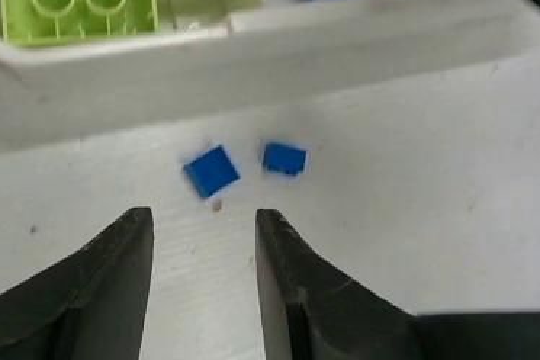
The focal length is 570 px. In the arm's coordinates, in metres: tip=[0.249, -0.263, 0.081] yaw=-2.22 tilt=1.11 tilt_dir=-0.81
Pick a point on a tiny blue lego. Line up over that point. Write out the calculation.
Tiny blue lego: at (283, 158)
Where the gripper would land: (161, 237)
Offset right in the image ≈ 0.049 m
Offset up in the image ≈ 0.032 m
Image right, in the arm's axes = (cos(yaw), sin(yaw)) = (cos(-2.22), sin(-2.22)) = (-0.605, -0.797)
Image up, in the arm's axes = (-sin(yaw), cos(yaw)) = (0.797, -0.605)
Move = offset right × image right + offset up × image up = 0.049 × (-0.605, -0.797) + 0.032 × (0.797, -0.605) = (-0.004, -0.058) m
Target = tip + move = (0.249, -0.263) + (-0.004, -0.058) = (0.245, -0.321) m
Distance to move = √((-0.004)² + (-0.058)²) = 0.058 m
Lined up before moving (within 0.02 m)? 0.058 ≥ 0.02, so no
